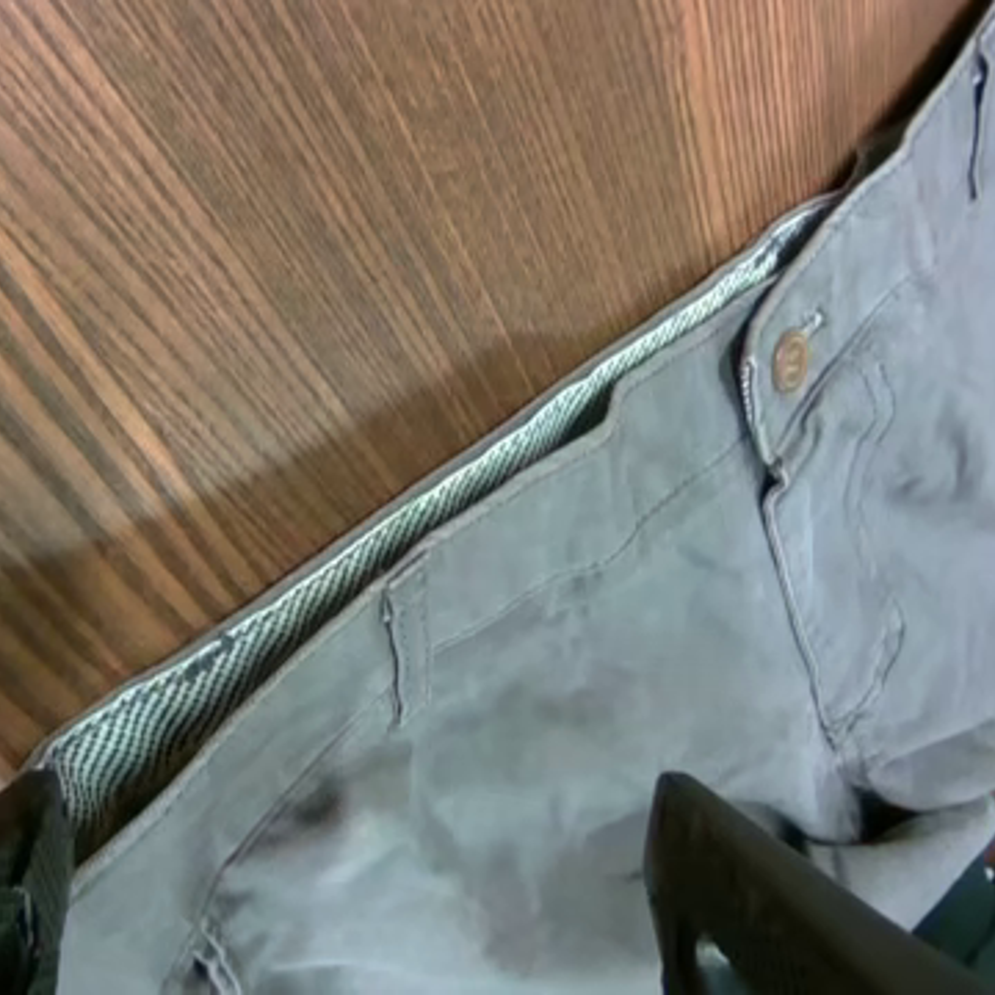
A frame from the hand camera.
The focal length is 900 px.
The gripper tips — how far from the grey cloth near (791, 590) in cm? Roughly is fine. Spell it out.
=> Twenty centimetres.
